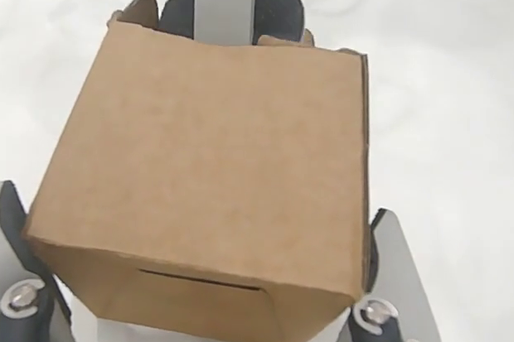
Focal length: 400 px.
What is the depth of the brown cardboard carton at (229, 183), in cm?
9.9
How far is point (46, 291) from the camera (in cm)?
8.4
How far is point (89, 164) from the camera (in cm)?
9.8
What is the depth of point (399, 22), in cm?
25.6
